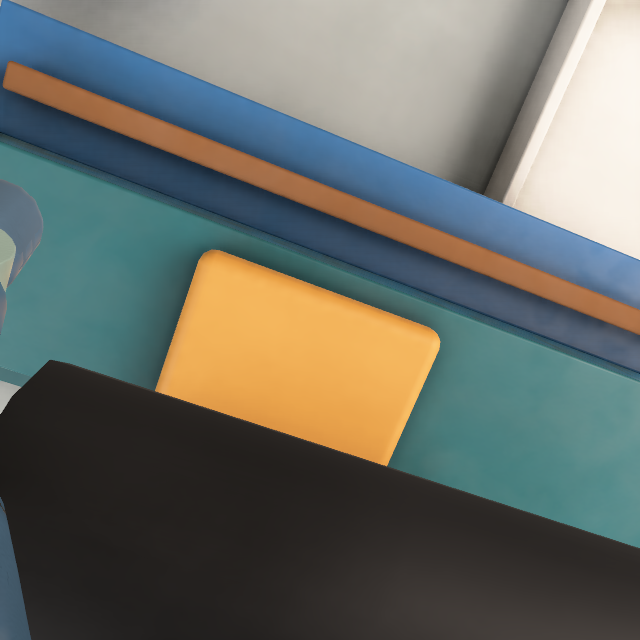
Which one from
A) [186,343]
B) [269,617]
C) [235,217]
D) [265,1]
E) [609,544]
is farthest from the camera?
[265,1]

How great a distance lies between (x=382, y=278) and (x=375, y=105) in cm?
15.8

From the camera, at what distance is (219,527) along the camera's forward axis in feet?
0.28

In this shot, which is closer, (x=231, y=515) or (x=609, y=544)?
(x=231, y=515)

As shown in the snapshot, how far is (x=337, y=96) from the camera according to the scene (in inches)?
16.52

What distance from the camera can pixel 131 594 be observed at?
0.259 feet

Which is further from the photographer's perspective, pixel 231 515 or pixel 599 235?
pixel 599 235

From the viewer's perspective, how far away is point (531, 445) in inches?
13.58

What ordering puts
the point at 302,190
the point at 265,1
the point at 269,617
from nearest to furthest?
the point at 269,617, the point at 302,190, the point at 265,1

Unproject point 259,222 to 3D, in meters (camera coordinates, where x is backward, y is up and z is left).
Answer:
(-0.341, 0.060, 0.037)

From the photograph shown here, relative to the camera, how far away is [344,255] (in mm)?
349

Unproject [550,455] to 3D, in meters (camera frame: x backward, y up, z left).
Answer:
(-0.347, -0.085, -0.145)

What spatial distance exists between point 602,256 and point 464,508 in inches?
12.14

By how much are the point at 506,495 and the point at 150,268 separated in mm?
259

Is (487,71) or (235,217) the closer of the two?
(235,217)

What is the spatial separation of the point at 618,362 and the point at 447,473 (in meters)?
0.14

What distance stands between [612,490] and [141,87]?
0.38m

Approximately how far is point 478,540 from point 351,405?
0.690 feet

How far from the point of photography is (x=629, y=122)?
430 millimetres

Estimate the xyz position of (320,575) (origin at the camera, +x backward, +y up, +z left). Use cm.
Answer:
(-8.5, -3.9, 0.0)

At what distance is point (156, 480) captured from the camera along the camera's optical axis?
8.5cm

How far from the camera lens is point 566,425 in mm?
343

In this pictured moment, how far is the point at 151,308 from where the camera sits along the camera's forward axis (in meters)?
0.31
